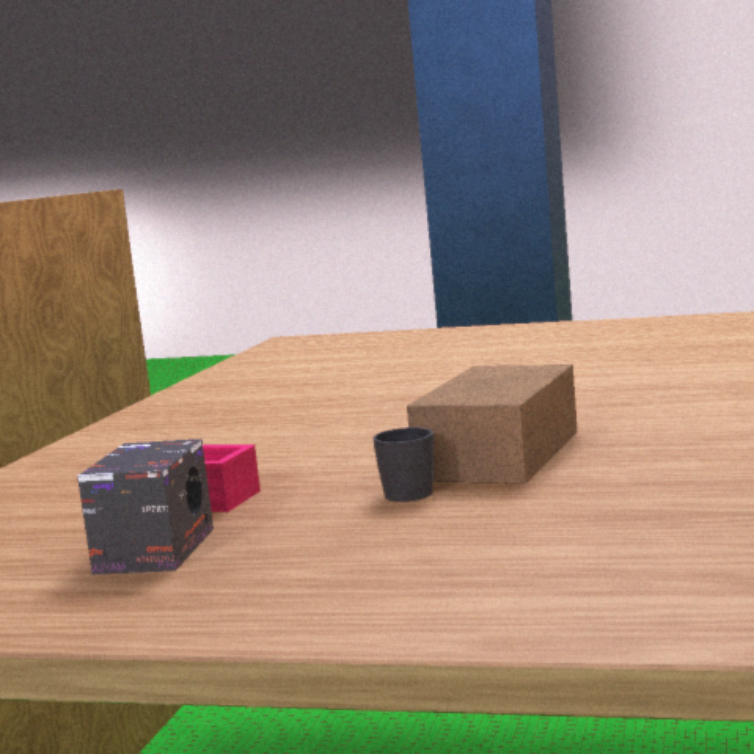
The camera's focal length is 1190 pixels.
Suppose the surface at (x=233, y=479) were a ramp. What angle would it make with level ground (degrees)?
90°

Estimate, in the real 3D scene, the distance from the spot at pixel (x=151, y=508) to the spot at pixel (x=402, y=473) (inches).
7.9 in

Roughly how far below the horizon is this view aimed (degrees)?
11°

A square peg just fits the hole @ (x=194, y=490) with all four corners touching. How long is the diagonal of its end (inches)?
1.4 in

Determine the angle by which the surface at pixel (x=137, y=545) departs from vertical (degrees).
0°

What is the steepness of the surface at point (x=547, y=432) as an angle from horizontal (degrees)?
90°

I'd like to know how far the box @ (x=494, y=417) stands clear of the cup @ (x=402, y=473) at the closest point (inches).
0.4 in

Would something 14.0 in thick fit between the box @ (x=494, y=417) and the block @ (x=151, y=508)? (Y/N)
N

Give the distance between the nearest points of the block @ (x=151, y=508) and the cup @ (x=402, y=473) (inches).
5.1 in

